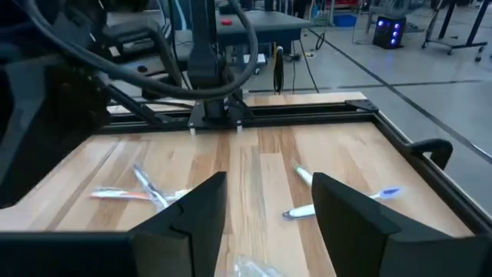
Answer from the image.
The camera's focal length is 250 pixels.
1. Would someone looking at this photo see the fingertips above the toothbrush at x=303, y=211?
Yes.
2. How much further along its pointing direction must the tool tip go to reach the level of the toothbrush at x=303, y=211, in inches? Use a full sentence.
Along the tool axis, the toothbrush at x=303, y=211 sits beyond the tool tip by 8.2 inches.
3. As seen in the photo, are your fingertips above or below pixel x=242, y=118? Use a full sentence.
In the photo, the fingertips are below pixel x=242, y=118.
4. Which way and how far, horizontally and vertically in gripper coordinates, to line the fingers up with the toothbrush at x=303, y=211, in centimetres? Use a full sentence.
Aligning the claw with the toothbrush at x=303, y=211 in the gripper's frame takes 7.2 centimetres to the right and 17.2 centimetres down.
